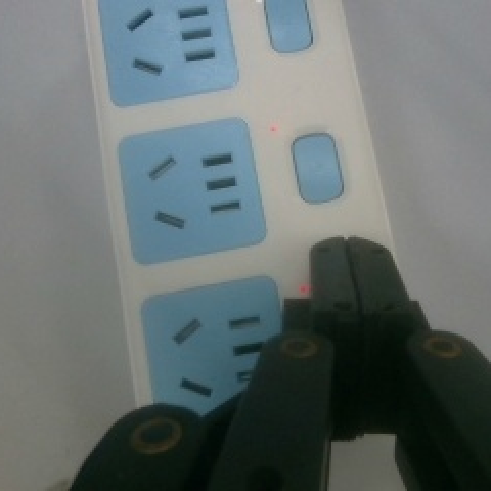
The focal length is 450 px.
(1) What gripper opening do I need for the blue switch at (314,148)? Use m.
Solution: 0.01 m
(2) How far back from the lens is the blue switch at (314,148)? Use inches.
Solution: 5 in
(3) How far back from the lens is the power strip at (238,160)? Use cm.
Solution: 11 cm
